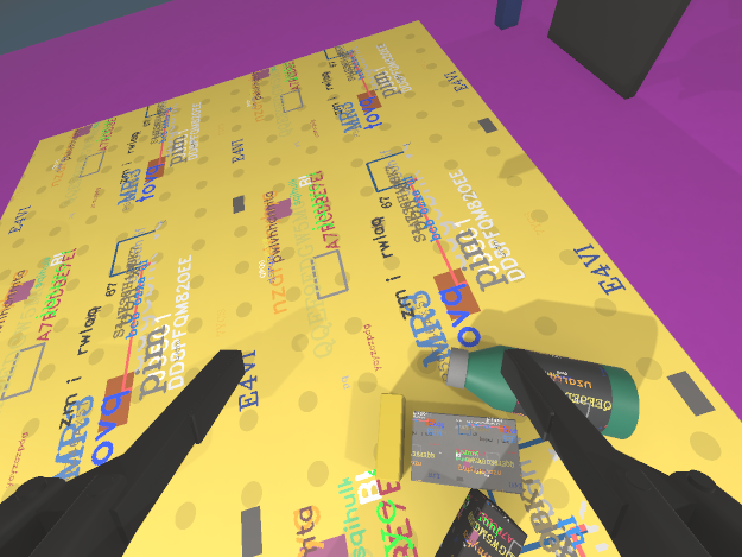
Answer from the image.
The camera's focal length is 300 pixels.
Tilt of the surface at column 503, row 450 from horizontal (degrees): 0 degrees
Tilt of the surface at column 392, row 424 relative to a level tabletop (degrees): 0 degrees
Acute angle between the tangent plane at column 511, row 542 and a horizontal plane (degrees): 0 degrees
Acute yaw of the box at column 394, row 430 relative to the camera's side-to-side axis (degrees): 85 degrees
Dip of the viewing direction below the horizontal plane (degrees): 60 degrees
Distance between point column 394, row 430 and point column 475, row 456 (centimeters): 5.7 cm
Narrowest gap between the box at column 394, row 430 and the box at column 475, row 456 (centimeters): 0.7 cm
